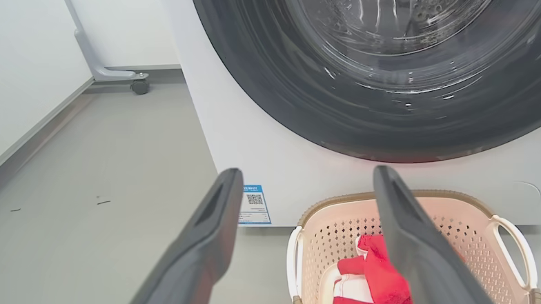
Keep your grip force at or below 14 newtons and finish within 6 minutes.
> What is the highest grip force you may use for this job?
The highest grip force I may use is 14 newtons.
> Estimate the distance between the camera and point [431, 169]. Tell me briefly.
Maybe 48.3 cm.
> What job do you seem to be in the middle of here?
I seem to be handling laundry at a washing machine.
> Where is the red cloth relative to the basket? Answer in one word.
In
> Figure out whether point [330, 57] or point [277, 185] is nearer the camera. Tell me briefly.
Should be point [330, 57].
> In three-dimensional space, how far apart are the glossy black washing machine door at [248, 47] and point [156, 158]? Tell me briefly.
About 56.4 cm, straight-line.
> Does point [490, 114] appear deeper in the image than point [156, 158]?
No.
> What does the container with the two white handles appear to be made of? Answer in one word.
Plastic
